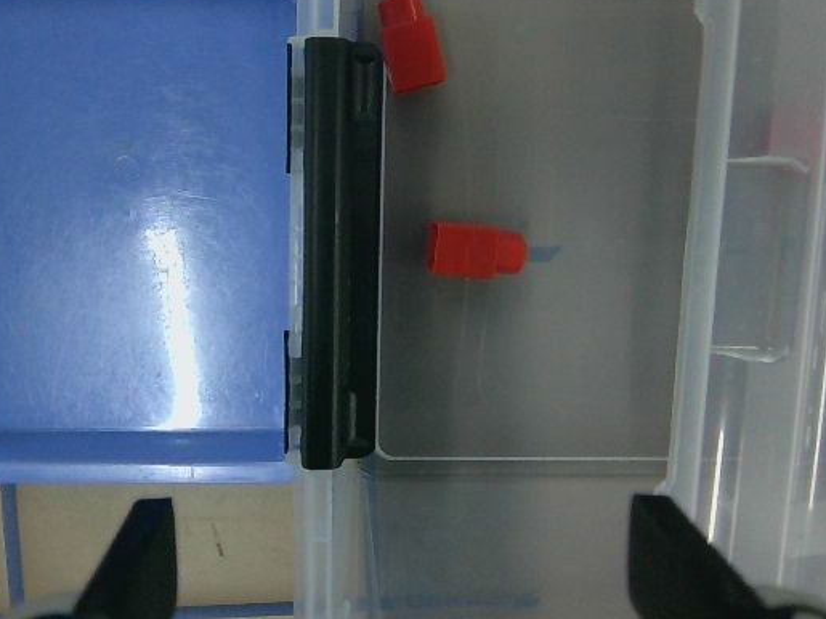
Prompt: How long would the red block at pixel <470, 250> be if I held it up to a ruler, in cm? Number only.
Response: 6.2

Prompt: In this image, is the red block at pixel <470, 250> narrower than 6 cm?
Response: yes

